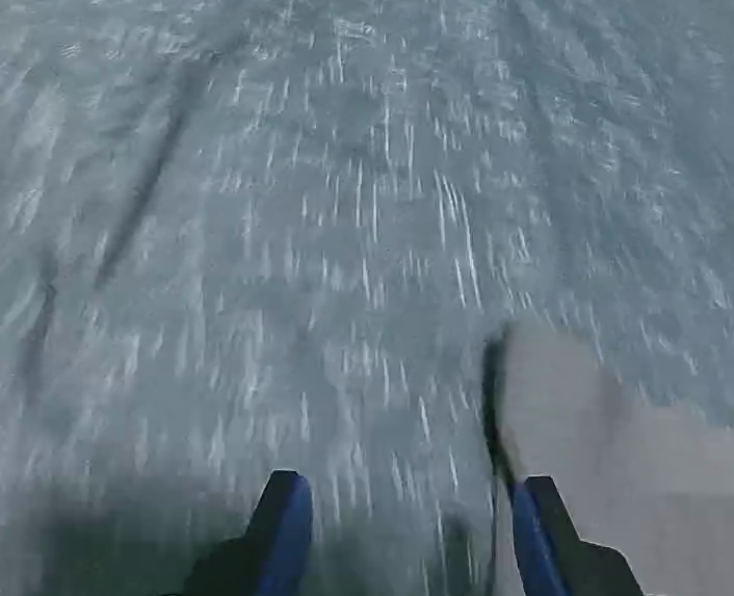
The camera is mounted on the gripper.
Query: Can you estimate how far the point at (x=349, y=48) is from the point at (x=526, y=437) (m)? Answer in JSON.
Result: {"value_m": 0.160}
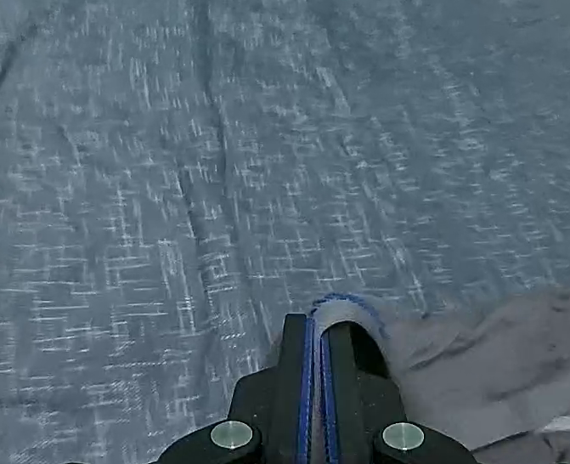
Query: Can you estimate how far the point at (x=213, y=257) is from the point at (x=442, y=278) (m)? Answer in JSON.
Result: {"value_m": 0.129}
